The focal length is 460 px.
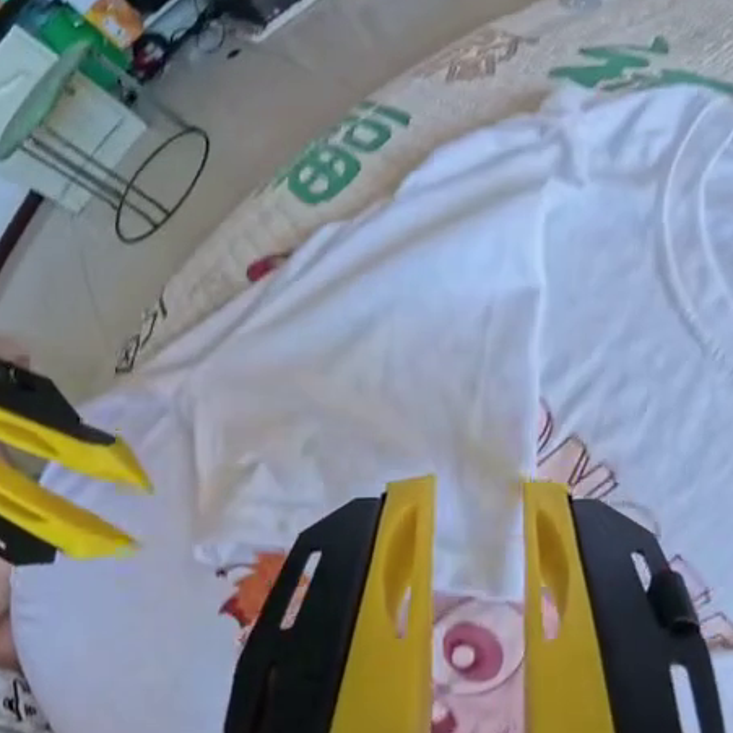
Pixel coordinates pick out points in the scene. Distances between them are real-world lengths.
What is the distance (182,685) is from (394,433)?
0.20m

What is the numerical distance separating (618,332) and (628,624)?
0.14 meters

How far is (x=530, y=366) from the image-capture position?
187 mm

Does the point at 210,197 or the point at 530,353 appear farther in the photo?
the point at 210,197

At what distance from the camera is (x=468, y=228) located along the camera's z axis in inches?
8.93

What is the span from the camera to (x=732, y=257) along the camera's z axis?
16.1cm

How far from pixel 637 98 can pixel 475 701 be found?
1.037ft

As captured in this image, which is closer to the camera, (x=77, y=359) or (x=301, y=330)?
(x=301, y=330)

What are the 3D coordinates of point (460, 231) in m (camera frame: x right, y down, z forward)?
(0.045, -0.069, 0.228)

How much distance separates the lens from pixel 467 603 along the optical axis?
0.548 ft

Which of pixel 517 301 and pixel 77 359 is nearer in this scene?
pixel 517 301

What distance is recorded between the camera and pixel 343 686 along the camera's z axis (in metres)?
0.06

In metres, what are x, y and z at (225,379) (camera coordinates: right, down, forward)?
(-0.083, 0.005, 0.268)

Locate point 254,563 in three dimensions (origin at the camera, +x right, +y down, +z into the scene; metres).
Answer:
(-0.063, 0.099, 0.224)

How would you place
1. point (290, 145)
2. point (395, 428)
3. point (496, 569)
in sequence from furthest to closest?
point (290, 145) → point (395, 428) → point (496, 569)

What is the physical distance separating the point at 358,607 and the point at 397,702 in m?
0.02

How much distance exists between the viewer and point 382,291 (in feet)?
0.78

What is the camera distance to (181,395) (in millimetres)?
281

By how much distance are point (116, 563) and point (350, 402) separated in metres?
0.20

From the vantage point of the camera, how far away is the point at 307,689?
0.06 metres

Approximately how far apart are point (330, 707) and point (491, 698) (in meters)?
0.14

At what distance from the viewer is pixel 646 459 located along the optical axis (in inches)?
5.96

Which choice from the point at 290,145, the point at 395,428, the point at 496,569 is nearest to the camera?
the point at 496,569
